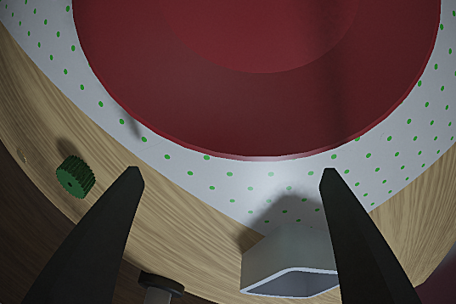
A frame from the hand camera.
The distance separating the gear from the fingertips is 13.0 centimeters.
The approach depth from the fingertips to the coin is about 2.4 centimeters.
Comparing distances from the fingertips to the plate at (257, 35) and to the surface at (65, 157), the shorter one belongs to the plate.
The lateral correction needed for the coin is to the left.
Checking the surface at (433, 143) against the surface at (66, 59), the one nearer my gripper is the surface at (66, 59).
